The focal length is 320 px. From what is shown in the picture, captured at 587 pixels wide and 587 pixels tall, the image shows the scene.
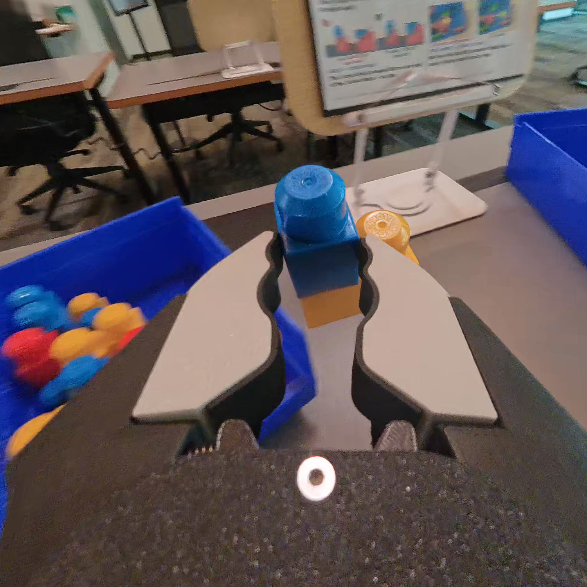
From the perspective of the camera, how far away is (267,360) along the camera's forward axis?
7.5 centimetres

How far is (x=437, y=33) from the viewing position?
0.331 metres

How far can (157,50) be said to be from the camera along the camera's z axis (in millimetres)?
3803

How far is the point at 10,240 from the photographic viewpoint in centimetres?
196.5

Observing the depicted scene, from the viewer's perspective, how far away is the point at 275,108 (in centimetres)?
291.8

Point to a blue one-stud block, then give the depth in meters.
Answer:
(312, 202), 0.108 meters

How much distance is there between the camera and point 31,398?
12.22 inches

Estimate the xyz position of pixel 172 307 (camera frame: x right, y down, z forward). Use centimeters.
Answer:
(-3.3, 0.3, 9.2)

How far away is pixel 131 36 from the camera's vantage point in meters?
3.769

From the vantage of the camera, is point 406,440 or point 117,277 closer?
point 406,440

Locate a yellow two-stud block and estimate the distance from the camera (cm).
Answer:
[332,306], 16.6 cm

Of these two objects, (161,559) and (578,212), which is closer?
(161,559)

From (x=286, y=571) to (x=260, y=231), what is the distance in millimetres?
488

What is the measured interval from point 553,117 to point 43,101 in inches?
69.35

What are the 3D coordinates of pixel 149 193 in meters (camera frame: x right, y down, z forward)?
(-0.862, -0.627, 1.951)

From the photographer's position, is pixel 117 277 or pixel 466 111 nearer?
pixel 117 277

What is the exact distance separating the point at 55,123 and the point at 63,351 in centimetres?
157.9

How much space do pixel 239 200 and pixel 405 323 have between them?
546 mm

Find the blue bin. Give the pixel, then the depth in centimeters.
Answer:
[108,251], 40.1 centimeters

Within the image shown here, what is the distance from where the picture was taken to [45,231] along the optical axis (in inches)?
78.09
